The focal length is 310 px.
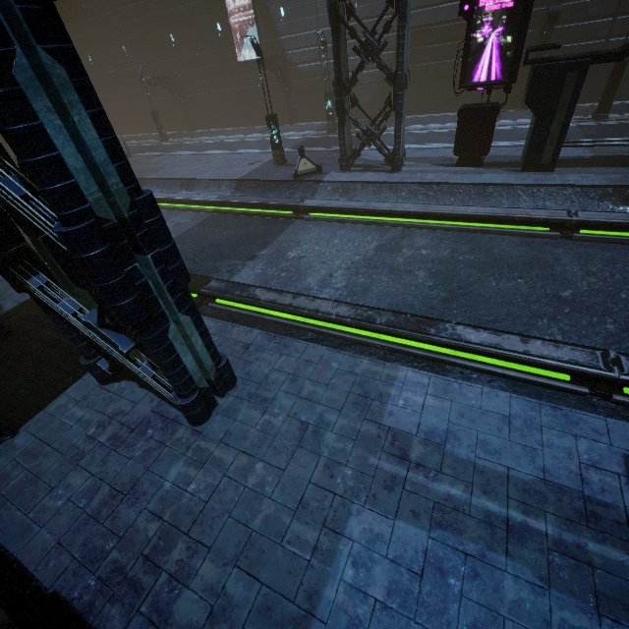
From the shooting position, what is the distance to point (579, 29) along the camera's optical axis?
18.1 meters

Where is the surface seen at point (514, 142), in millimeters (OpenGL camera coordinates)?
(9912, 8499, -15586)

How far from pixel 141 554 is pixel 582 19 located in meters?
29.9

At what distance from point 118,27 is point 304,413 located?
4218cm

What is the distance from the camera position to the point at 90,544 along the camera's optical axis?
170 inches

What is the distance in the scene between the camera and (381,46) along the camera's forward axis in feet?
41.5

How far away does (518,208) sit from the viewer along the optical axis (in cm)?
1097

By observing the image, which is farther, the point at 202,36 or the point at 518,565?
the point at 202,36

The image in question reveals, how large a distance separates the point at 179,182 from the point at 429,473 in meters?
20.3

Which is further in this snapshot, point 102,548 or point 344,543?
point 102,548

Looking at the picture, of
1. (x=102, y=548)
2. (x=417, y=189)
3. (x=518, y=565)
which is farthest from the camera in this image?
(x=417, y=189)

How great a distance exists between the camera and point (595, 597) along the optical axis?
331 centimetres

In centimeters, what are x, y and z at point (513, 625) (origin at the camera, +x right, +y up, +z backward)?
(204, -319, -323)

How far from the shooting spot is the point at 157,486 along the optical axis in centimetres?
480

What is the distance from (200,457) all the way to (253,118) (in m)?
32.9

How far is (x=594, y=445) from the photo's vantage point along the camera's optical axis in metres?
4.44

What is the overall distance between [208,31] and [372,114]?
52.4 ft

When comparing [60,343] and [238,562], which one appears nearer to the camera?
[238,562]

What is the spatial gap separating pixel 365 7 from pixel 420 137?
11.2 metres

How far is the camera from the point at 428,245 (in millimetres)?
11305

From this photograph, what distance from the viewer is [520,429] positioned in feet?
15.6

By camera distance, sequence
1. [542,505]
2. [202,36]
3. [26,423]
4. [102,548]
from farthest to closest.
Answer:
[202,36]
[26,423]
[102,548]
[542,505]

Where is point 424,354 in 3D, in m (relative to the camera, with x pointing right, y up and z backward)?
(2.53, -0.92, -7.26)
